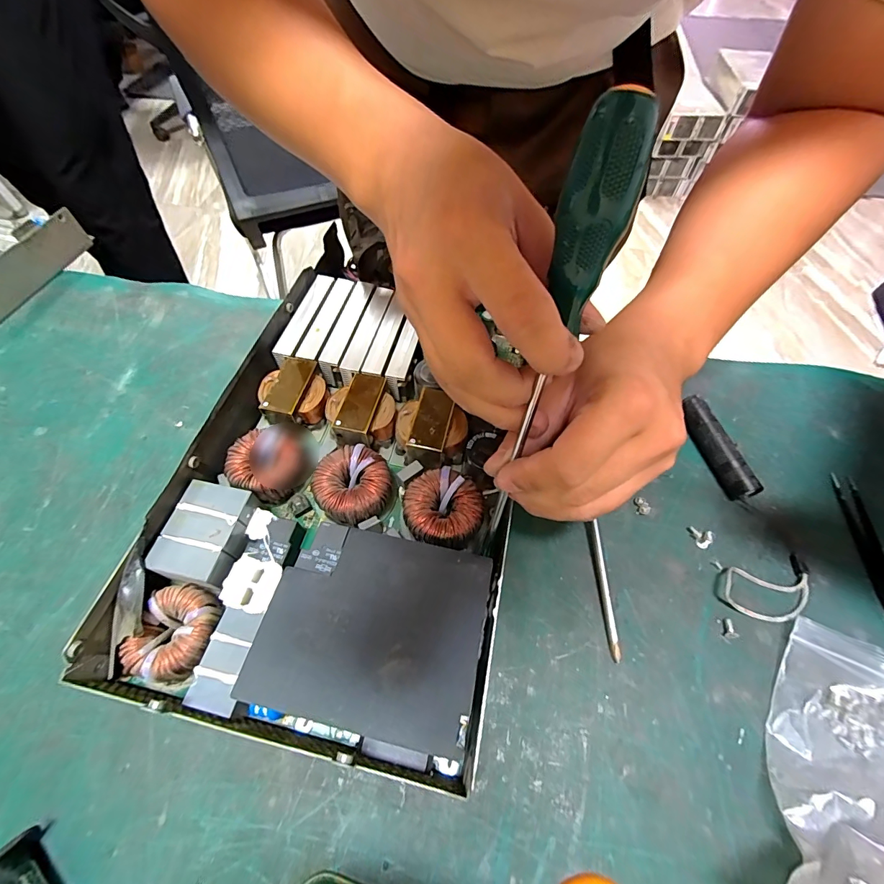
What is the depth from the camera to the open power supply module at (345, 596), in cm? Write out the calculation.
Edge pixels: (315, 274), (189, 720)
Real size across the view ≈ 31.5 cm
Apparent size = √((315 - 189)² + (720 - 274)²) = 463 px
Focal length ≈ 400 px
Distance = focal length × real size / apparent size = 400 × 31.5 / 463 = 27.2 cm
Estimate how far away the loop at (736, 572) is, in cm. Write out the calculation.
Edge pixels: (715, 589), (810, 589)
Real size across the view ≈ 6.0 cm
Apparent size = 810 - 715 = 95 px
Distance = focal length × real size / apparent size = 400 × 6.0 / 95 = 25.3 cm
